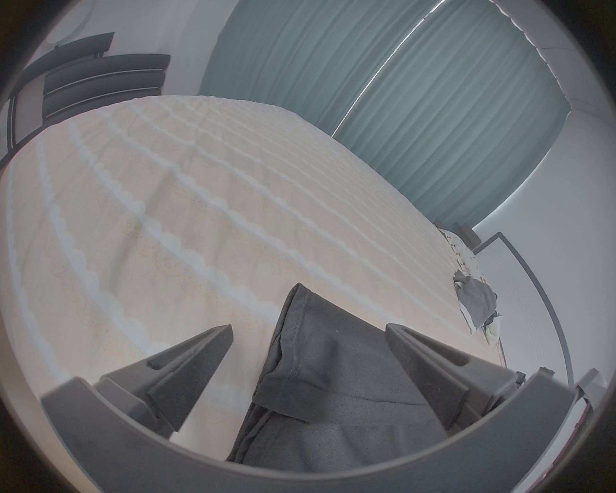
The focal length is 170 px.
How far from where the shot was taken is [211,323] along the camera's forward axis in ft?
0.369

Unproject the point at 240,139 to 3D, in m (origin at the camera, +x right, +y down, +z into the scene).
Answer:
(-0.149, -0.238, 0.316)

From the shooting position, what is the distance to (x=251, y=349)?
11.6 cm

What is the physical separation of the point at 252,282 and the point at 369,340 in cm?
13.6

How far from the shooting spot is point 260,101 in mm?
1242

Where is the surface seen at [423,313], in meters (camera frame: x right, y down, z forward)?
(0.236, 0.135, 0.282)

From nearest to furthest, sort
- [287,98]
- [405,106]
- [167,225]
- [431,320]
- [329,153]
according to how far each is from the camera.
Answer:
[167,225]
[431,320]
[329,153]
[405,106]
[287,98]

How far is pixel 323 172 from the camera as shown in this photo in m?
0.430

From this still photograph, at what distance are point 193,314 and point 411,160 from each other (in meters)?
1.689

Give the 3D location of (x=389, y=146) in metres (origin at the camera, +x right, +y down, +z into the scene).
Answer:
(0.707, -0.861, 1.204)

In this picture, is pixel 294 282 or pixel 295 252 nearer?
pixel 294 282

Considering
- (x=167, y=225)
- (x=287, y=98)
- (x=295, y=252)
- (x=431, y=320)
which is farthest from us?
(x=287, y=98)

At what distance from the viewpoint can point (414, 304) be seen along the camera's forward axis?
0.283m

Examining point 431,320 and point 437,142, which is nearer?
point 431,320

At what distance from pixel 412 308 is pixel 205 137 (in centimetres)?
50.7

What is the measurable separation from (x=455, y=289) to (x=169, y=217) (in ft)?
2.803

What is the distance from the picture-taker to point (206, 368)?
0.204 ft

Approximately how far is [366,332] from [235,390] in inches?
5.46

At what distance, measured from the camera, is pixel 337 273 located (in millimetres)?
219

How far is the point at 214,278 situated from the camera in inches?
5.30

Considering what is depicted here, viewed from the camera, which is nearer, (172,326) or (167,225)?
(172,326)

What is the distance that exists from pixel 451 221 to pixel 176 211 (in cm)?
208.1

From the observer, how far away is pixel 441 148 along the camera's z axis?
104.7cm
